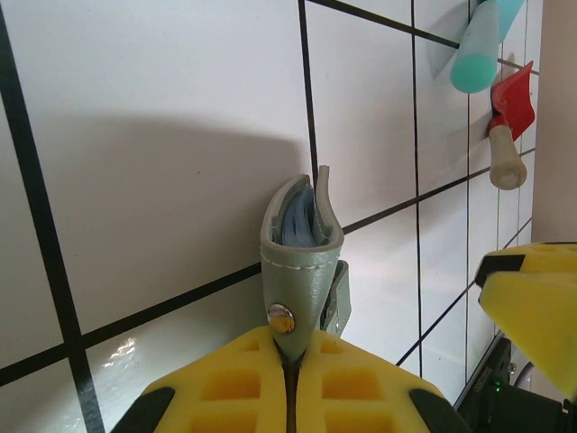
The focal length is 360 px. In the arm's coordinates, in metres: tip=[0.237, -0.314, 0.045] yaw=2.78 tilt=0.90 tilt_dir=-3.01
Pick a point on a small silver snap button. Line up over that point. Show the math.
Small silver snap button: pixel (280, 314)
Going straight down, the gripper lands at: (209, 316)
Gap right in the picture ≈ -0.014 m (measured parallel to the ground, though from here the point appears right of the landing spot)
Gap up in the picture ≈ 0.015 m
Picture right, in the arm's axes = (cos(yaw), sin(yaw)) = (cos(2.78), sin(2.78)) = (-0.935, 0.354)
Picture up, in the arm's axes = (-sin(yaw), cos(yaw)) = (-0.354, -0.935)
Move = gap right · picture right + gap up · picture up = -0.014 · (-0.935, 0.354) + 0.015 · (-0.354, -0.935) = (0.008, -0.019) m
New position = tip + move = (0.237, -0.314) + (0.008, -0.019) = (0.245, -0.333) m
Distance to move = √(0.008² + (-0.019)²) = 0.021 m
Lined up before moving (within 0.02 m)? 0.021 ≥ 0.02, so no
